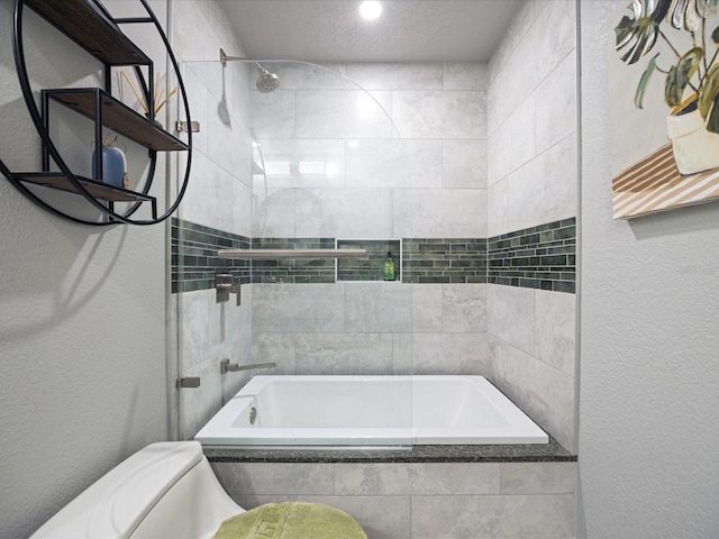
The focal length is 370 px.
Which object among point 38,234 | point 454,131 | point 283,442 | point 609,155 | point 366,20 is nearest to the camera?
point 38,234

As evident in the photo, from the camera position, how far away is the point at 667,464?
100cm

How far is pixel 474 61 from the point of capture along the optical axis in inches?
98.2

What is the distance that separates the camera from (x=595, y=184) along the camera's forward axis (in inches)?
52.7

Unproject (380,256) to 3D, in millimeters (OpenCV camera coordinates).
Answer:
(93, -58, 1670)

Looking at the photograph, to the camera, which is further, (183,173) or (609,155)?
(183,173)

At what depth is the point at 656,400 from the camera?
3.42 feet

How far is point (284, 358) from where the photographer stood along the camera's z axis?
168 centimetres

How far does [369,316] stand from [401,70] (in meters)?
1.76

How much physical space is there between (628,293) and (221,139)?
1654 millimetres

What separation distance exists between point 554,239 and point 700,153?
74 cm

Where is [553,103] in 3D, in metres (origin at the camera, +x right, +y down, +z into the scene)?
(0.85, -0.73, 1.65)

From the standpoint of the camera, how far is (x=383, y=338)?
66.0 inches

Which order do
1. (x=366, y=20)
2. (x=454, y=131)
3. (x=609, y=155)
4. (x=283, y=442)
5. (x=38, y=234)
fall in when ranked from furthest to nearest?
(x=454, y=131) > (x=366, y=20) > (x=283, y=442) > (x=609, y=155) > (x=38, y=234)

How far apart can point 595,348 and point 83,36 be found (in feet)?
6.11

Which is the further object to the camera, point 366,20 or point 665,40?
point 366,20

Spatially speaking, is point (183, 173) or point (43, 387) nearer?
point (43, 387)

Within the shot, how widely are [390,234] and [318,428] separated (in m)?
0.90

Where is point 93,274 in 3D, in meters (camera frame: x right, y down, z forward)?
(-0.77, 0.01, 1.09)

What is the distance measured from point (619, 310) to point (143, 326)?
63.8 inches

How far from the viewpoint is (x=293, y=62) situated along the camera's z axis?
161 cm

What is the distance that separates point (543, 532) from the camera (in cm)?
146

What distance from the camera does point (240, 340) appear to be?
169 cm
